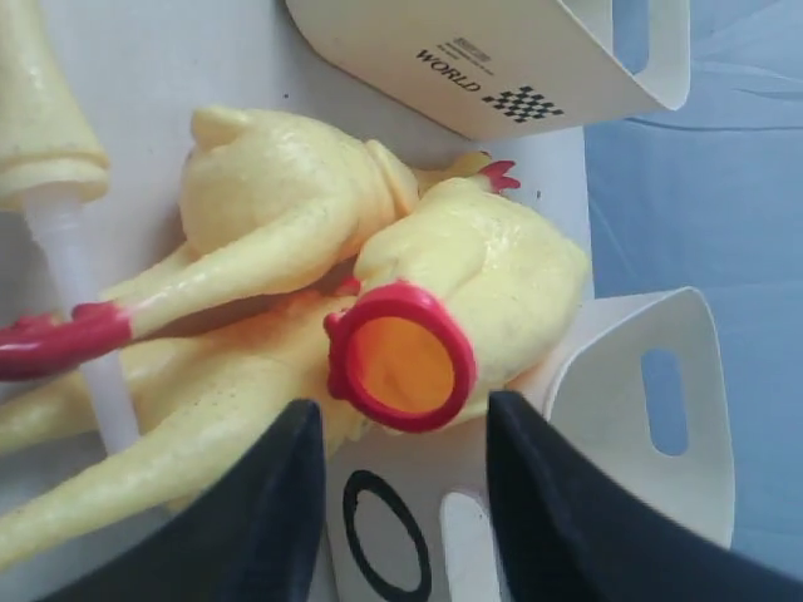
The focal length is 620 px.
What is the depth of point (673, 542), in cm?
6.9
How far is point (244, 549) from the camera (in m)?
0.070
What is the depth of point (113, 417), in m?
0.196
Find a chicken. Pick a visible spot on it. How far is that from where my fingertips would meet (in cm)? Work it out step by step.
Where the fingertips would meet: at (407, 448), depth ≈ 12.0 cm
Chicken: at (472, 282), depth ≈ 20.8 cm
Ahead = object depth − fingertip depth = 20.8 − 12.0 = 8.8 cm
Right of the fingertips ≈ 2.3 cm
Down from the fingertips ≈ -3.1 cm
Straight-line distance = √(ahead² + right² + down²) = √(8.8² + 2.3² + (-3.1)²) = 9.6 cm
